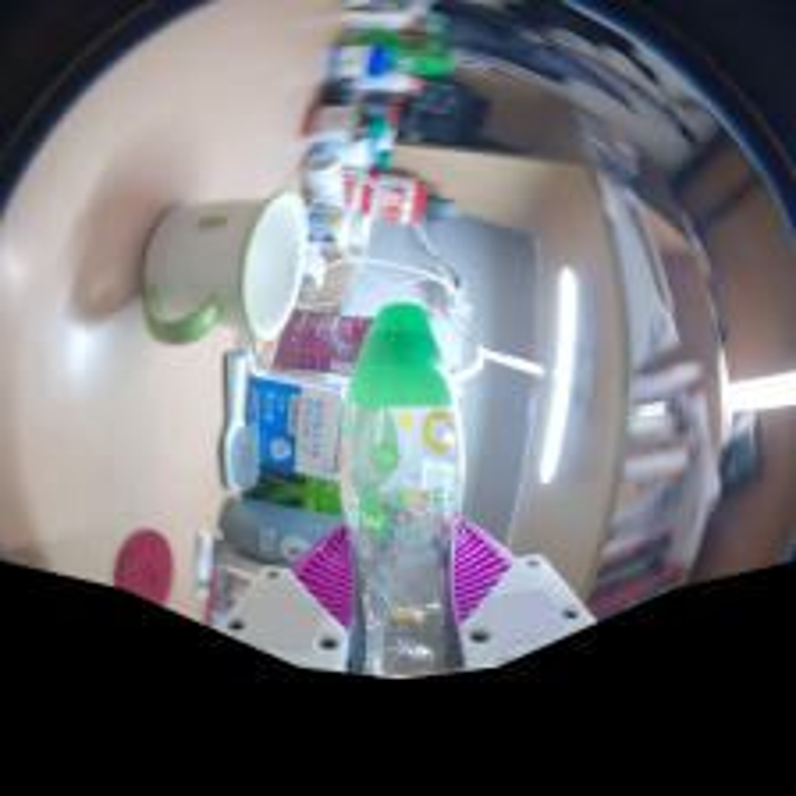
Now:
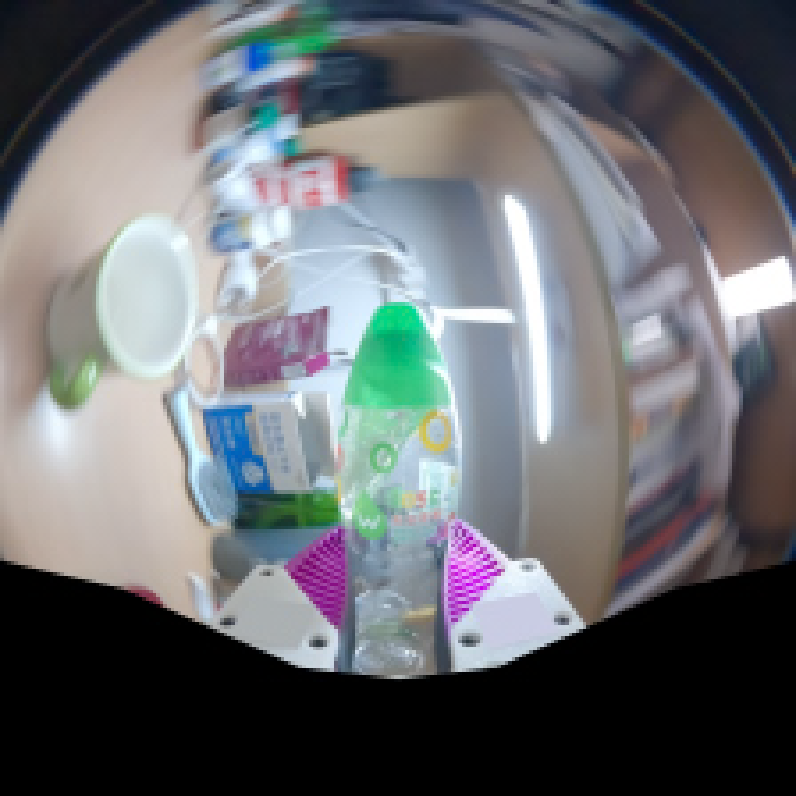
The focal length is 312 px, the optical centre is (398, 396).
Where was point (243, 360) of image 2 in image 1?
[290, 343]
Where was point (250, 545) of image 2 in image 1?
[261, 514]
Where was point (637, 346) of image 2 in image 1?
[641, 422]
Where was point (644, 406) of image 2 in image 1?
[634, 475]
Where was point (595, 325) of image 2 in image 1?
[611, 395]
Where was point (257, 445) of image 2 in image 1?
[294, 425]
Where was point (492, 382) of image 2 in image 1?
[504, 424]
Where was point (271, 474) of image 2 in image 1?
[299, 455]
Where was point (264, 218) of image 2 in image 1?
[350, 220]
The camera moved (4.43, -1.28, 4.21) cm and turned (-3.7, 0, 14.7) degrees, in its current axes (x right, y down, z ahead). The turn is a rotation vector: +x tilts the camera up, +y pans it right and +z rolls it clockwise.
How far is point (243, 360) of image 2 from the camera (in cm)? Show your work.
Match in image 1: (290, 343)
Lens distortion: too large to triangulate
Estimated depth ≈ 38.6 cm
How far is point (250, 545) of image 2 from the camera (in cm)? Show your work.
Match in image 1: (261, 514)
Lens distortion: too large to triangulate
Estimated depth ≈ 30.1 cm
